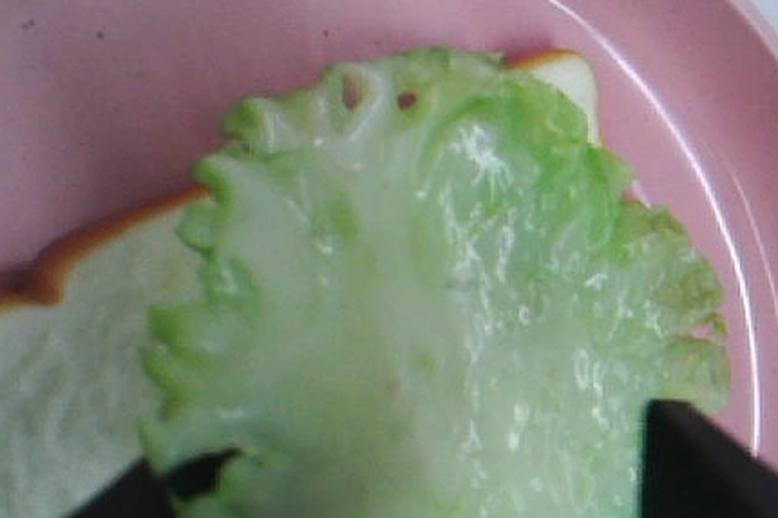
I want to point straight at the plate at (76,2). In my camera view, up or down? up
Is the fingertip distance to the bread slice at (17,395) shorter than 8 cm? Return a boolean. True
The plate at (76,2), left or right of the fingertips, and how much in centimetres? Leave out the unit. Count right as positive. -5.6
